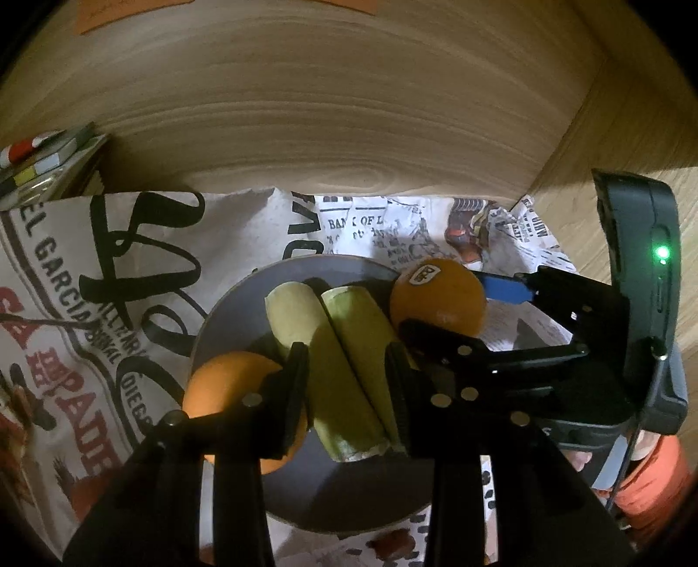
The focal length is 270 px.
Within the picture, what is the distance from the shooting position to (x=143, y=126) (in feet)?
0.396

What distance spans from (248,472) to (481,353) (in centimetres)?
10.5

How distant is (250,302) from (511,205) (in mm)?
384

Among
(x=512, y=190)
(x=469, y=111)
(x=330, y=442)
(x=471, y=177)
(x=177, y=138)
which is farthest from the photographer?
(x=512, y=190)

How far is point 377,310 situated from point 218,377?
0.104 meters

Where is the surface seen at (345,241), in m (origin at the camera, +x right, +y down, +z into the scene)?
(-0.004, -0.037, 0.257)

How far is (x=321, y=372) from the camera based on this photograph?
0.451 feet

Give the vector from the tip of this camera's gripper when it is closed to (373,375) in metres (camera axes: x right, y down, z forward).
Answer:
(0.014, 0.019, 0.016)

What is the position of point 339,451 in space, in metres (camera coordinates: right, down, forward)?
(-0.005, 0.087, 0.117)

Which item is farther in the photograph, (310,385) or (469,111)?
(469,111)

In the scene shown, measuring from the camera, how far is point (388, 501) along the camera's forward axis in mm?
117

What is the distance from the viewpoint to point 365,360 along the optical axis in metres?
0.151

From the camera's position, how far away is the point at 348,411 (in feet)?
0.418

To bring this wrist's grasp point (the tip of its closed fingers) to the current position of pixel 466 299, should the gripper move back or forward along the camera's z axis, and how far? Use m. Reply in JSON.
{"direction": "forward", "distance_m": 0.019}

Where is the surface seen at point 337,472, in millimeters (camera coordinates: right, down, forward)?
(-7, 114, 129)

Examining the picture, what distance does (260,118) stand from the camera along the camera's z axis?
0.521 ft

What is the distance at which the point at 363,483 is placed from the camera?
126mm

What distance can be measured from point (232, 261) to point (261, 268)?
0.080 feet

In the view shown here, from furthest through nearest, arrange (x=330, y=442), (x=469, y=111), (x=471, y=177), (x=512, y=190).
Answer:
(x=512, y=190) → (x=471, y=177) → (x=469, y=111) → (x=330, y=442)

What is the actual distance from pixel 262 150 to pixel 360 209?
113mm

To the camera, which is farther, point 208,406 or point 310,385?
point 310,385

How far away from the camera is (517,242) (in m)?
0.351

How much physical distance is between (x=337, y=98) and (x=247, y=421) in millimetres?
203

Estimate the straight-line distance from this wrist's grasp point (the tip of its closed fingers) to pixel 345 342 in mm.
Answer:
30

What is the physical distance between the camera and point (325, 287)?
20.0 cm

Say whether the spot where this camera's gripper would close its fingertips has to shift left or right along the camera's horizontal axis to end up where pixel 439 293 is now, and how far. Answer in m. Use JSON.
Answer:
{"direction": "right", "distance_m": 0.054}

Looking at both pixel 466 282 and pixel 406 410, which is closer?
pixel 406 410
